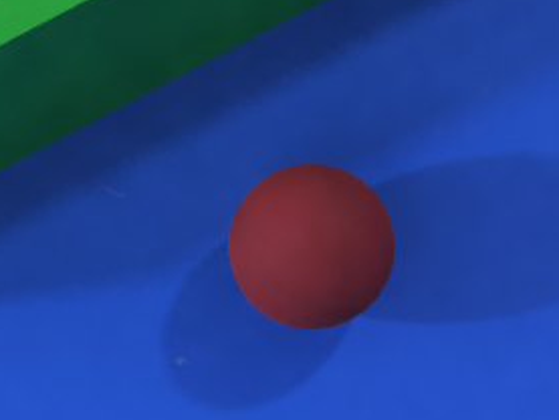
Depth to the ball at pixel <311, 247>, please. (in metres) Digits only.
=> 0.434
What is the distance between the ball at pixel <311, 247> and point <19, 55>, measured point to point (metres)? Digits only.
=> 0.079
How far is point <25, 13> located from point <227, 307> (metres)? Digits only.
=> 0.099
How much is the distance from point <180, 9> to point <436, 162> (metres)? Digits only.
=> 0.079
